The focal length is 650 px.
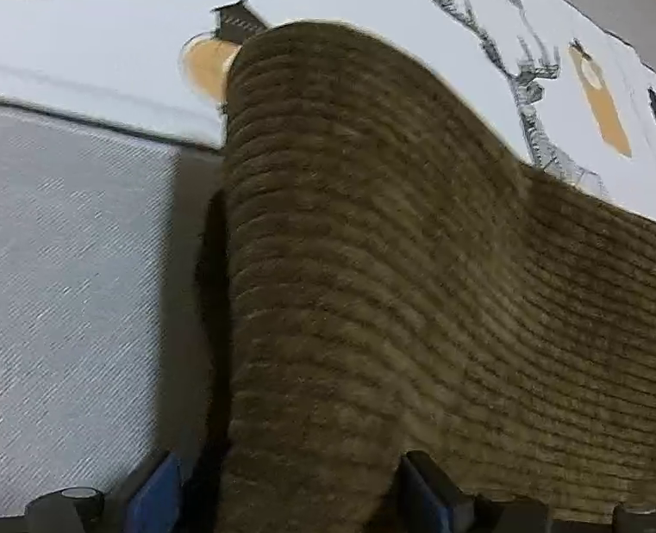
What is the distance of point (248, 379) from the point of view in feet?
0.47

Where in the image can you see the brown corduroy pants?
(449, 295)

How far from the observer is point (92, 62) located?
233 millimetres

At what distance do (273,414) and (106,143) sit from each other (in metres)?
0.13

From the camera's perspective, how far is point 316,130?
161mm

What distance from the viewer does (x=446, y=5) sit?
429 mm

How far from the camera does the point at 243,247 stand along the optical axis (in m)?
0.15

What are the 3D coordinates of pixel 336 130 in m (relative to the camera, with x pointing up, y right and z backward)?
(0.035, 0.002, -0.162)

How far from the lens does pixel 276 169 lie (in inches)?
6.22

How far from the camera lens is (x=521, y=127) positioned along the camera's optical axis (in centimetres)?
42.3

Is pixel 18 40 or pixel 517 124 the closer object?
pixel 18 40

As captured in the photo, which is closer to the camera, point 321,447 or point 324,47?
point 321,447

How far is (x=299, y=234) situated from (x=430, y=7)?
1.050ft

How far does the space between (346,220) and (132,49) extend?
14.6 cm

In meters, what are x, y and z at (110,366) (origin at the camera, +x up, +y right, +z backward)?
(-0.031, -0.069, -0.194)

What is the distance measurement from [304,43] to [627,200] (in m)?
0.42

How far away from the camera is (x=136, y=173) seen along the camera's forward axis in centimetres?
22.6

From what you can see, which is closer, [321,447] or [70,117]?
[321,447]
